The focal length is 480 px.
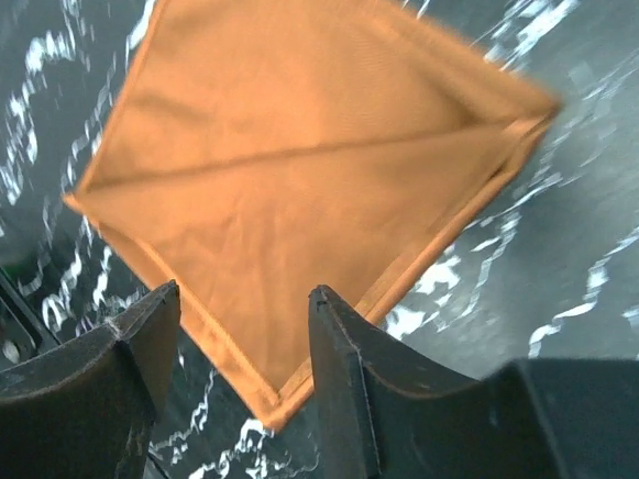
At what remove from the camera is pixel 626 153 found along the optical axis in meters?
0.222

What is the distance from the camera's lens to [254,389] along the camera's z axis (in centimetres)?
31.5

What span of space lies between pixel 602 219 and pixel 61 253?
1.292 feet

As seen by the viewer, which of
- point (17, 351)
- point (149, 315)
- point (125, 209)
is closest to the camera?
point (149, 315)

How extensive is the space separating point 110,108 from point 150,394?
1.000 feet

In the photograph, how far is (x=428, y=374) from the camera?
0.077m

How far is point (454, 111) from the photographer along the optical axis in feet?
0.811

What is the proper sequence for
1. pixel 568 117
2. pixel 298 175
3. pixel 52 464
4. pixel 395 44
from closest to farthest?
pixel 52 464
pixel 568 117
pixel 395 44
pixel 298 175

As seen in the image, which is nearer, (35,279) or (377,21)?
(377,21)

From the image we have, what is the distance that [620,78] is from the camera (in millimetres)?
219

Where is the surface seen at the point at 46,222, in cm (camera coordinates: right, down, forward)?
(-24.4, -1.5, 40.0)

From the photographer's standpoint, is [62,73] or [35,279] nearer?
[62,73]

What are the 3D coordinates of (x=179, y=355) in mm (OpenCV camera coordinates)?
(-107, 88, 353)

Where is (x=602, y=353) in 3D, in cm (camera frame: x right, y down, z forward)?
(13.0, 5.3, 23.7)

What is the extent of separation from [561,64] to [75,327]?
0.403m

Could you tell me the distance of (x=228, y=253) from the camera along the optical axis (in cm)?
31.7

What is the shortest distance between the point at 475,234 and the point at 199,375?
0.717ft

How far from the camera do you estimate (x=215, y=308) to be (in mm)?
328

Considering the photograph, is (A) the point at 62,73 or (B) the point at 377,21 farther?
(A) the point at 62,73

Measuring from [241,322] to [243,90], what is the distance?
0.152m

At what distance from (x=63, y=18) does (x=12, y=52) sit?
0.075 meters

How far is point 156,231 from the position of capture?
1.121ft

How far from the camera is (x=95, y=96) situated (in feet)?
1.159
